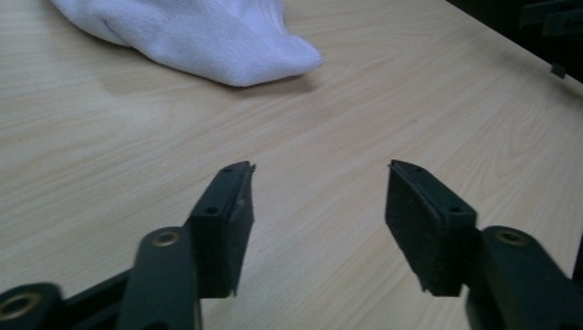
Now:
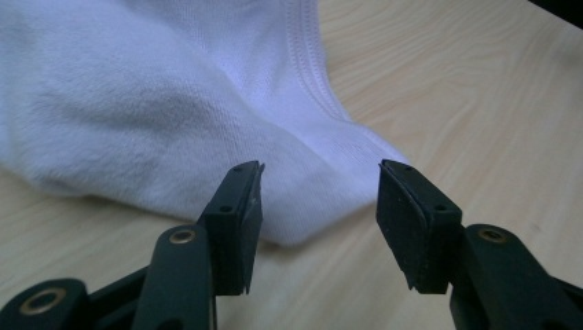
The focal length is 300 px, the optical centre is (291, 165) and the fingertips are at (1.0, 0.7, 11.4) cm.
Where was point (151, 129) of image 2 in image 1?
[161, 7]
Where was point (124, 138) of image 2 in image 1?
[144, 7]
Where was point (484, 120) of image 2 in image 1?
[398, 66]
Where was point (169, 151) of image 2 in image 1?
[170, 23]
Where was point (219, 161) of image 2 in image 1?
[199, 28]
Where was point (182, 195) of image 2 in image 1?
[175, 48]
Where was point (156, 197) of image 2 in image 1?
[159, 49]
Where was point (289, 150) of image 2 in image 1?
[242, 31]
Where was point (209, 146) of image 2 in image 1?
[194, 19]
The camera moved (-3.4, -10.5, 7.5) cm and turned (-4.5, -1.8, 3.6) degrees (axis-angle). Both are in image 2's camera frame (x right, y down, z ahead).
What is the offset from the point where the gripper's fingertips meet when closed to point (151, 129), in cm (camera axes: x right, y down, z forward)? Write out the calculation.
Same point in image 1: (161, 7)
Lens distortion: small
Without the rotation = (161, 7) rotated by (4.5, 1.8, -3.6) degrees = (156, -13)
Disparity in y = -13 − 129 = -142 px
Pixels from centre = -13 − 165 = -178 px
Depth = (focal length × move down − pixels from centre × move ahead) / disparity = (300 × (-10.5) − (-178) × 7.5) / (-142) = (-3150 − (-1335)) / (-142) = -1815 / (-142) = 12.8 cm
Right of the camera = (x − centre x) × depth / focal length = (151 − 291) × 12.8 / 300 = -6.0 cm
Down from the camera = (y − centre y) × depth / focal length = (129 − 165) × 12.8 / 300 = -1.5 cm
Offset = (right, down, depth) − fingertips = (-6.0, -1.5, 12.8) − (1.0, 0.7, 11.4) = (-7.0, -2.2, 1.4) cm
Between the fingers? no
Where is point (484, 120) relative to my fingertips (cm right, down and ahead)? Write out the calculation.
Same point in image 1: (398, 66)
Lens distortion: small
Without the rotation = (398, 66) rotated by (4.5, 1.8, -3.6) degrees = (405, 31)
Disparity in y = 31 − 120 = -89 px
Pixels from centre = 31 − 165 = -134 px
Depth = (focal length × move down − pixels from centre × move ahead) / disparity = (300 × (-10.5) − (-134) × 7.5) / (-89) = (-3150 − (-1005)) / (-89) = -2145 / (-89) = 24.1 cm
Right of the camera ≈ 15.7 cm
Down from the camera ≈ -3.7 cm
Offset = (right, down, depth) − fingertips = (15.7, -3.7, 24.1) − (1.0, 0.7, 11.4) = (14.7, -4.4, 12.7) cm
Between the fingers? no
